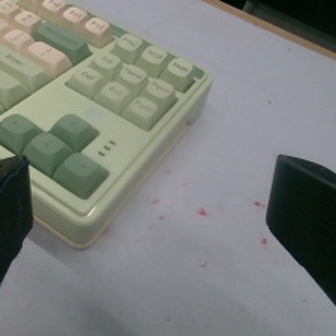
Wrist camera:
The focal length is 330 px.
Operator: Set the gripper width for the arrow key @ (x=50, y=150): how wide is it?
Robot: 1.6 cm
